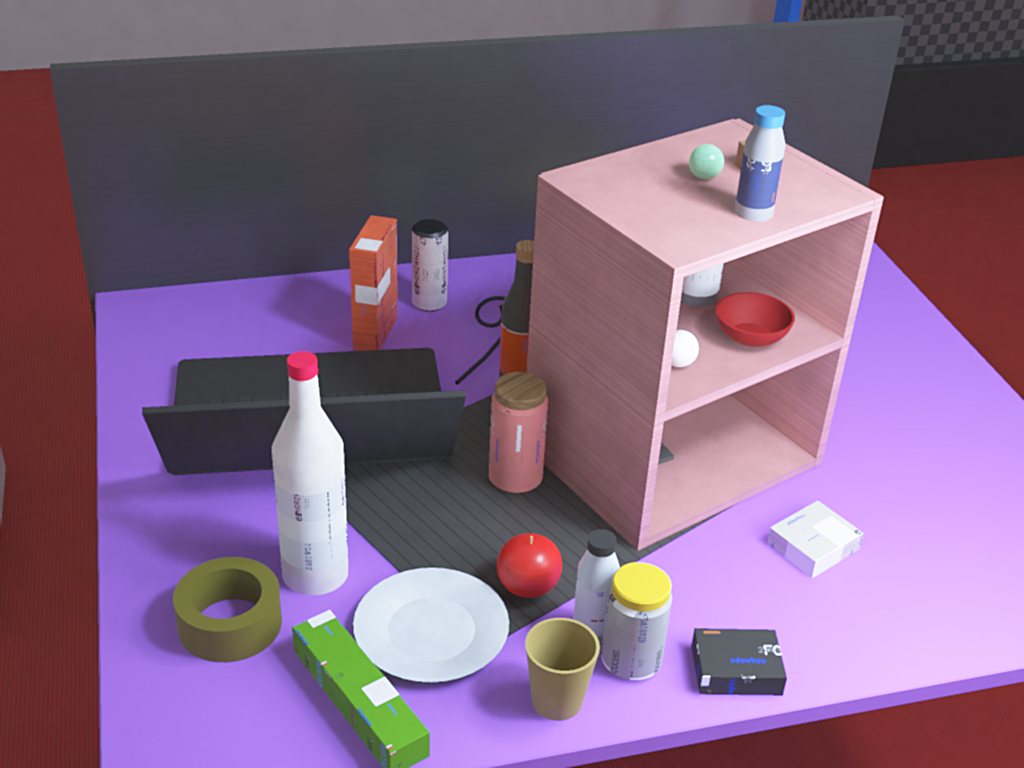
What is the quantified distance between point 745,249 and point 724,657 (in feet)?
1.43

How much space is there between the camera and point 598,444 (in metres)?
1.58

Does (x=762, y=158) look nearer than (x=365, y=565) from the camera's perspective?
Yes

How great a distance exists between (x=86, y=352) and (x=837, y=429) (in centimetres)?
217.1

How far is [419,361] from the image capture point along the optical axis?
1.86 meters

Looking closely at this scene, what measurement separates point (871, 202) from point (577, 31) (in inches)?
154.30

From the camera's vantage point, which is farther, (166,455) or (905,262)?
(905,262)

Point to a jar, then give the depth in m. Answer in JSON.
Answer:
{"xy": [518, 432], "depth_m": 1.595}

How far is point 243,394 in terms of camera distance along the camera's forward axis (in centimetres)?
178.2

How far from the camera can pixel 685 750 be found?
7.891 ft

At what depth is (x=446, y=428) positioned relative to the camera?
159.7 centimetres

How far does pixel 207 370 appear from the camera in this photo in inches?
71.78

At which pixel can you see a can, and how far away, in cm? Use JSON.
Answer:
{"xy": [429, 264], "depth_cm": 194.2}

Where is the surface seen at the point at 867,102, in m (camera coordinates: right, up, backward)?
(0.579, 0.459, -2.150)

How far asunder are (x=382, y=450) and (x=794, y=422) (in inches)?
21.24

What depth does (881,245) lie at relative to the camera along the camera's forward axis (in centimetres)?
396.1

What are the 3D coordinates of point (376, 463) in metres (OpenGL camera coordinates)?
(-0.174, -0.102, -1.694)

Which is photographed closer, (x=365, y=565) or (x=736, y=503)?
(x=365, y=565)

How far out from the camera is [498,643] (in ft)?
4.70
